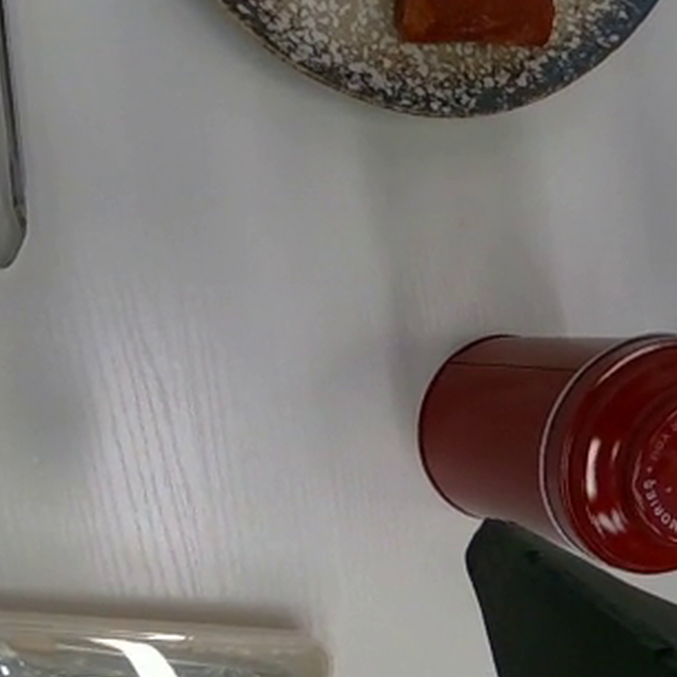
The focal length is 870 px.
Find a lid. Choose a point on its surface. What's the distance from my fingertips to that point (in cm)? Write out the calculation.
Where the fingertips would meet: at (225, 546), depth ≈ 14.9 cm
Lid: at (660, 436), depth ≈ 28.1 cm
Ahead = object depth − fingertip depth = 28.1 − 14.9 = 13.2 cm
Right of the fingertips ≈ 14.0 cm
Down from the fingertips ≈ -1.9 cm
Straight-line distance = √(ahead² + right² + down²) = √(13.2² + 14.0² + (-1.9)²) = 19.3 cm
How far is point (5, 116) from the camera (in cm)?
32.4
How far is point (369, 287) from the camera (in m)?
0.374
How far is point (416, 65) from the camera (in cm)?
35.9
